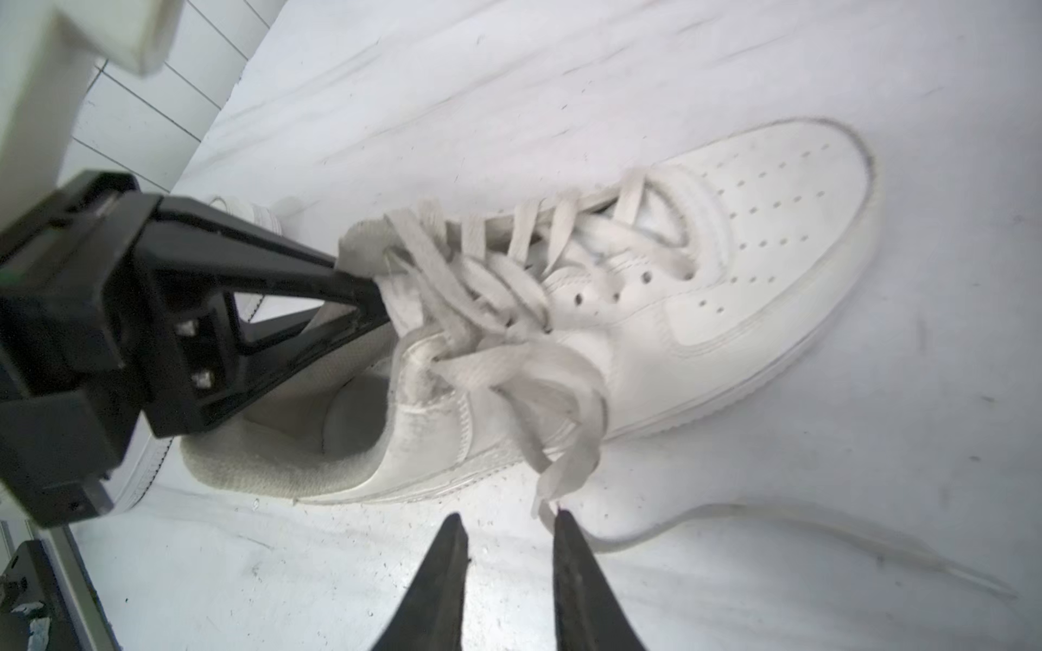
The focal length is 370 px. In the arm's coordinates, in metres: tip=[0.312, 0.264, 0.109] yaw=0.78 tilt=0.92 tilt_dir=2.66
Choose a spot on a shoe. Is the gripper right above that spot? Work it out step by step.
Shoe: pixel (704, 265)
Where the gripper would land: (580, 512)
Gap right in the picture ≈ 0.064 m
Gap up in the picture ≈ 0.082 m
Picture right, in the arm's axes = (cos(yaw), sin(yaw)) = (cos(0.78), sin(0.78)) = (0.711, 0.703)
Picture up, in the arm's axes = (-sin(yaw), cos(yaw)) = (-0.703, 0.711)
Move = gap right · picture right + gap up · picture up = 0.064 · (0.711, 0.703) + 0.082 · (-0.703, 0.711) = (-0.012, 0.103) m
Target = tip + move = (0.312, 0.264) + (-0.012, 0.103) = (0.300, 0.367) m
Length of the move = √((-0.012)² + 0.103²) = 0.104 m
Lined up (within 0.02 m)? 0.104 ≥ 0.02, so no
